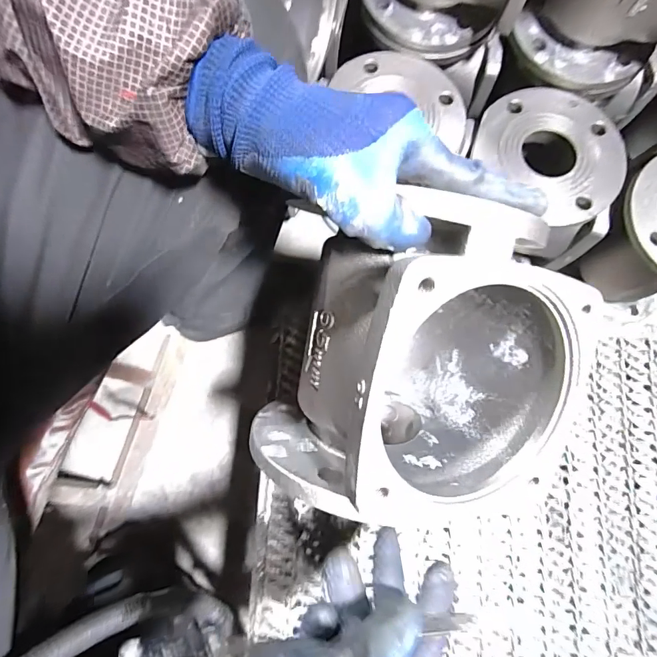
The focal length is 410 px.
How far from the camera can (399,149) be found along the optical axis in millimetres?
204

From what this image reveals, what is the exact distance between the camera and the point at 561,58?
492mm

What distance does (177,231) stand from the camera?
1.002 feet

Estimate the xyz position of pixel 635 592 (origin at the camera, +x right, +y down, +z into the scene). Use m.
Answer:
(0.294, 0.253, 0.395)

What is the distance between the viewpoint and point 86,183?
26.4 centimetres

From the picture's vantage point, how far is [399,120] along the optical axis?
203 mm

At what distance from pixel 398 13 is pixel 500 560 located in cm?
63.2

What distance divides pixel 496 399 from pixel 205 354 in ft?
1.521

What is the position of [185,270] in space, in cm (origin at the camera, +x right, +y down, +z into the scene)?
(-11.8, -4.8, 34.3)

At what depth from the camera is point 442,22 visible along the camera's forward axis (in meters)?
0.510

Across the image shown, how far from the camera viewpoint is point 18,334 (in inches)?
11.80

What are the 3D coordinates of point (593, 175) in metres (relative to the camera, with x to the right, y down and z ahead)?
(0.311, -0.179, 0.484)

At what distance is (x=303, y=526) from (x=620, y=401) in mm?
351

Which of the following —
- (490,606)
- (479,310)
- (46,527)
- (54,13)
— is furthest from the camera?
(46,527)

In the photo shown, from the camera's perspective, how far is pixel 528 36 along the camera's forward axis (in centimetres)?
49.9

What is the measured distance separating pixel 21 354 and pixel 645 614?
59.3 centimetres

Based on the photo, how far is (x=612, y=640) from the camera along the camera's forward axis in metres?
0.384

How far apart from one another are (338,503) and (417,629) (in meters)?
0.088

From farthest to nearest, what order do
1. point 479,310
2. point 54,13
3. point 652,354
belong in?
point 652,354 → point 479,310 → point 54,13

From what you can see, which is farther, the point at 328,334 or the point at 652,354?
the point at 652,354

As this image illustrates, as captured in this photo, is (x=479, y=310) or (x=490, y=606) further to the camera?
(x=490, y=606)

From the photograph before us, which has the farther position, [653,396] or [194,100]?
[653,396]

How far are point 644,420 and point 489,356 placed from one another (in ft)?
0.808
